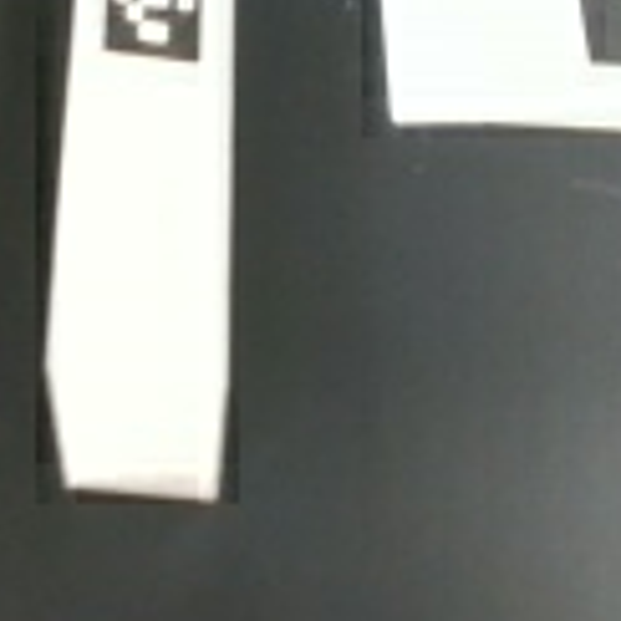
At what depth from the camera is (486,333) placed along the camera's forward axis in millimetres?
183

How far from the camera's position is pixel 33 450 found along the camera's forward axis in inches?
6.26

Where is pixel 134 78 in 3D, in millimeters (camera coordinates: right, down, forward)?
(-34, -26, 156)

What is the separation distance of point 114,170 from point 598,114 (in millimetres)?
122

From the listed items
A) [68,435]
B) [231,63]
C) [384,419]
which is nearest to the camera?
[68,435]

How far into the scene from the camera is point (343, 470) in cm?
16.8

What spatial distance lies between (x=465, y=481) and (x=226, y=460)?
50 mm

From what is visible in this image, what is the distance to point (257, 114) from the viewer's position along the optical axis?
7.54 inches

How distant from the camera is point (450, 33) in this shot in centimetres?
20.7

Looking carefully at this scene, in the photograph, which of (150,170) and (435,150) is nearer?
(150,170)

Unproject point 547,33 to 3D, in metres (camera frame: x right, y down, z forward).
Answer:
(0.060, -0.040, 0.211)

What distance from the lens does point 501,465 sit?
6.86 inches

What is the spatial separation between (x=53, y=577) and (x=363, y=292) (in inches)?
2.96

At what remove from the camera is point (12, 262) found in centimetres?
17.1

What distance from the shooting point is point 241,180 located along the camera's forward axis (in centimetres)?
18.5

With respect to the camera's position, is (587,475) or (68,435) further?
(587,475)

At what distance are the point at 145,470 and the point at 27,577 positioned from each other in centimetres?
2.5

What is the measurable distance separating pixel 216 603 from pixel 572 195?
0.103 meters

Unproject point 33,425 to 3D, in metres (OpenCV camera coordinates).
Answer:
(-0.057, 0.013, 0.161)

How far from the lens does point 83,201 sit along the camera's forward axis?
0.147m

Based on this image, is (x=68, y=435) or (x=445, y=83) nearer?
(x=68, y=435)

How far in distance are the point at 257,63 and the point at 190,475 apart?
0.067 m

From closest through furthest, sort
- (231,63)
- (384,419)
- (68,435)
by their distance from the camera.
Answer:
1. (68,435)
2. (384,419)
3. (231,63)
